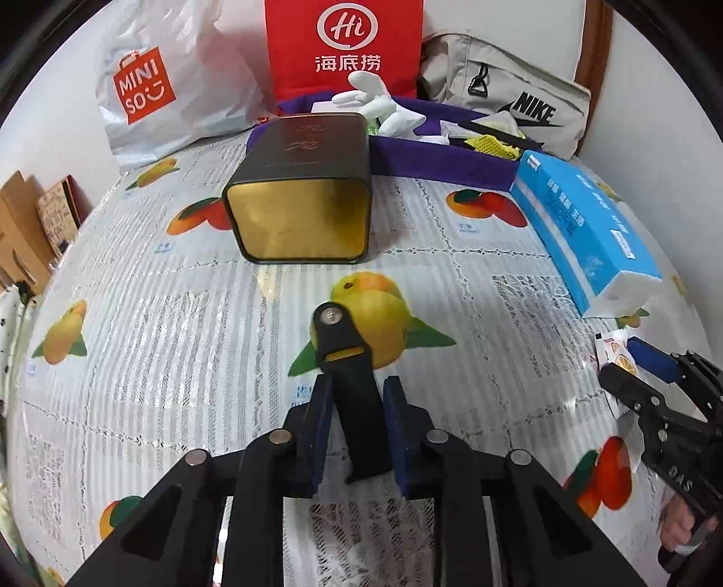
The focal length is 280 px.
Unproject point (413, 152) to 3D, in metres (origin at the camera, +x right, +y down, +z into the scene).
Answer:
(0.051, -0.145, 0.217)

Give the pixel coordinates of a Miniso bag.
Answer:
(163, 90)

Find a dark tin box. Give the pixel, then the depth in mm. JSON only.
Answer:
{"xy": [303, 194], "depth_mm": 130}

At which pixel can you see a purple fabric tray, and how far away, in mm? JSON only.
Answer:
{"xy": [434, 158], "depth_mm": 220}

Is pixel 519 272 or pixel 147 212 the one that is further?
pixel 147 212

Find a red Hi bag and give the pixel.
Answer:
(344,45)

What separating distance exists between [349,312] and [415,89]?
1.369ft

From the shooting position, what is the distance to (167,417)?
112 mm

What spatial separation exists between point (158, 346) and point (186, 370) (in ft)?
0.10

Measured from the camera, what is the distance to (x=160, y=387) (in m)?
0.12

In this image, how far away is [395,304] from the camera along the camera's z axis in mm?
157

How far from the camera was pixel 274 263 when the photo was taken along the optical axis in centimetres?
17.2

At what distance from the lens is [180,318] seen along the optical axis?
0.480 ft

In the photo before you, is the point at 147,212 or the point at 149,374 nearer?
the point at 149,374

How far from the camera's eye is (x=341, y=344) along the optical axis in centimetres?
13.5

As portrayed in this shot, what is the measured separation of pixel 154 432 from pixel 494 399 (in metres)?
0.18

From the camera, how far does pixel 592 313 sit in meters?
0.15

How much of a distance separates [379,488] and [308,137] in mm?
197

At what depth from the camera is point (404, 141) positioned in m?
0.21

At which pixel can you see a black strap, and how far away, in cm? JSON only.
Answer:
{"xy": [348, 366], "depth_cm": 12.9}

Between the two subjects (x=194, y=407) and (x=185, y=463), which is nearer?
(x=185, y=463)

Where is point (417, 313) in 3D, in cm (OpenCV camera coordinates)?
(3.4, 0.0, 15.5)
